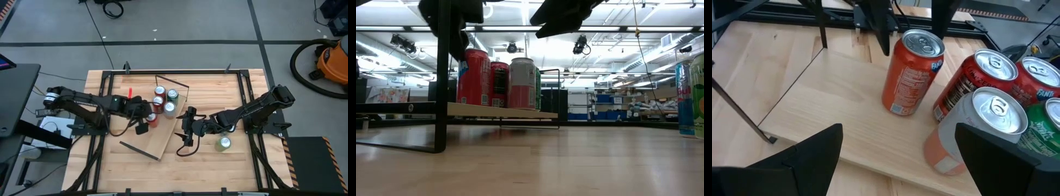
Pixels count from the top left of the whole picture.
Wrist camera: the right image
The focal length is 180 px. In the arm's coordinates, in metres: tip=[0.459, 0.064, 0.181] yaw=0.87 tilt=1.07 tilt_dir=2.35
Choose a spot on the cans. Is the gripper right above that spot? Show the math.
Cans: at (908, 90)
Where the gripper would land: (871, 195)
Gap right in the picture ≈ 0.037 m
Gap up in the picture ≈ 0.116 m
Picture right, in the arm's axes = (cos(yaw), sin(yaw)) = (cos(0.87), sin(0.87)) = (0.645, 0.764)
Picture up, in the arm's axes = (-sin(yaw), cos(yaw)) = (-0.764, 0.645)
Move = gap right × picture right + gap up × picture up = 0.037 × (0.645, 0.764) + 0.116 × (-0.764, 0.645) = (-0.065, 0.103) m
New position = tip + move = (0.459, 0.064) + (-0.065, 0.103) = (0.394, 0.167) m
Length of the move = √((-0.065)² + 0.103²) = 0.122 m
Lined up (within 0.02 m)? 0.122 ≥ 0.02, so no
